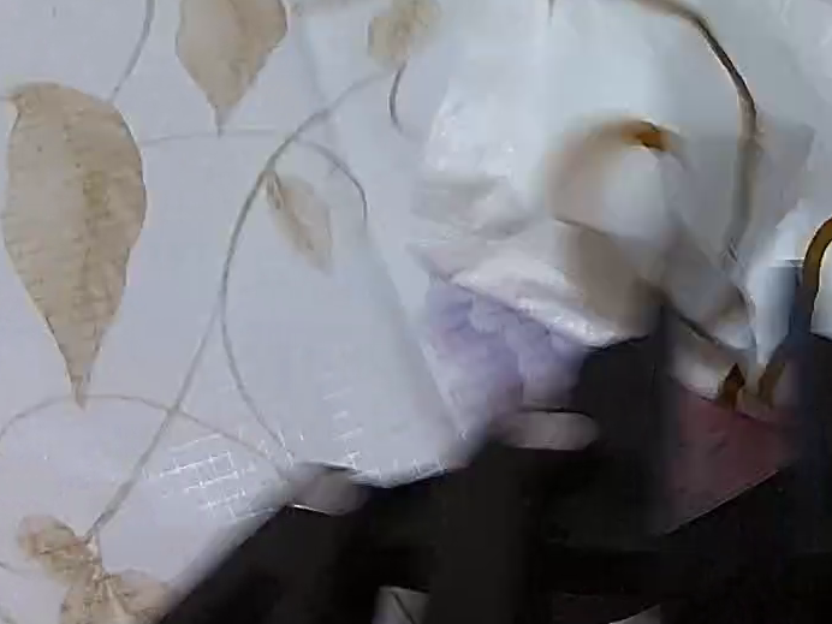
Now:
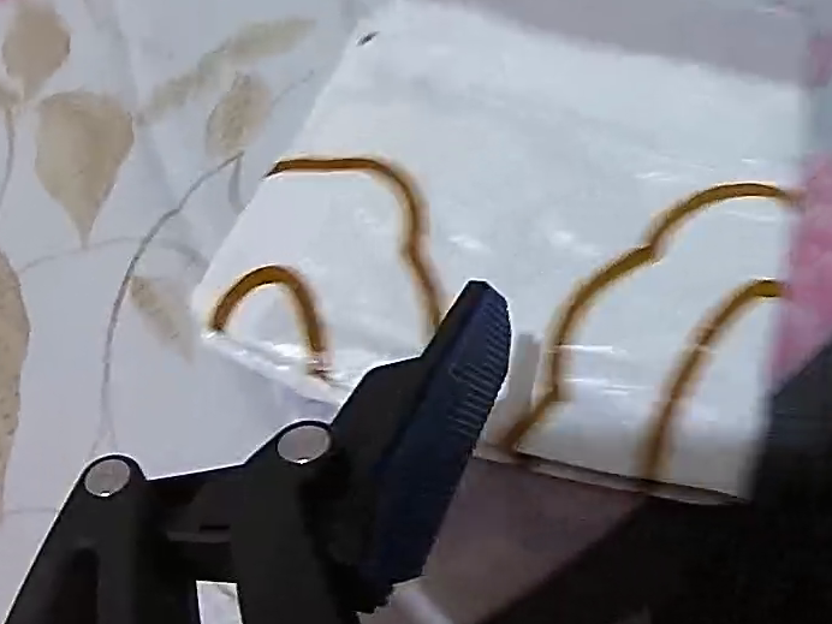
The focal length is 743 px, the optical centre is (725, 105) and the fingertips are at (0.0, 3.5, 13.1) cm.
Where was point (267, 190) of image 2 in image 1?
[433, 104]
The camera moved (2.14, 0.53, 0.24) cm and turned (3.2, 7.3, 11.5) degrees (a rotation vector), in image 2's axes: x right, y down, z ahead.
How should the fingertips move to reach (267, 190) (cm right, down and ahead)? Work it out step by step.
Same point in image 1: (433, 104)
Lens distortion: too large to triangulate
Estimated depth ~ 14.4 cm
Right of the camera ~ -10.3 cm
Down from the camera ~ 1.9 cm
Offset = (right, down, depth) - fingertips = (-10.3, 1.9, 14.4) - (0.0, 3.5, 13.1) = (-10.3, -1.6, 1.3) cm
Between the fingers? no
